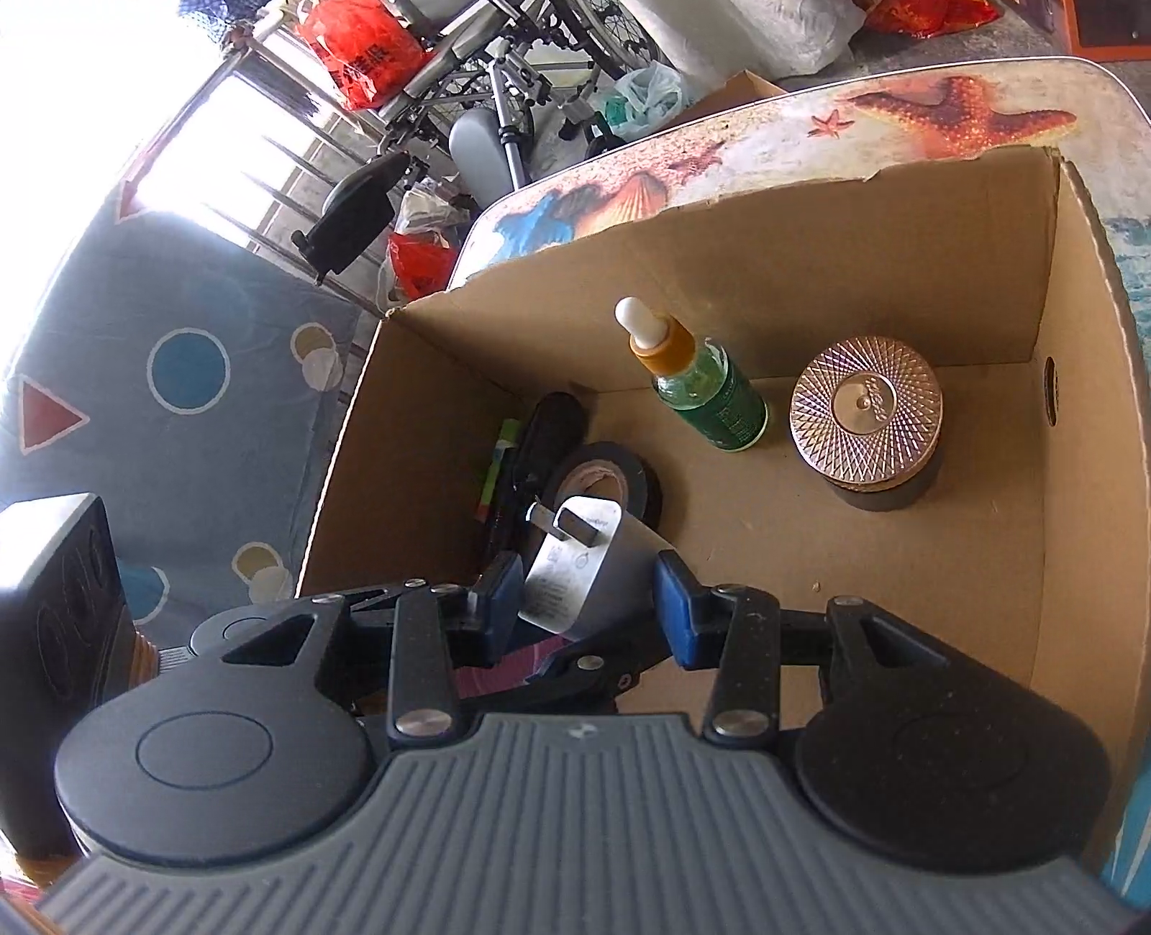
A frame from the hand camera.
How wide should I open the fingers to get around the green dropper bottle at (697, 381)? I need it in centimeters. 3.1 centimeters.
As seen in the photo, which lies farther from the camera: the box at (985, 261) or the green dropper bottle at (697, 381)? The green dropper bottle.
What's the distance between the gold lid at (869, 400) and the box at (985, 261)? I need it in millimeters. 67 millimeters.
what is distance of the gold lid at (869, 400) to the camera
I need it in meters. 0.173 meters.
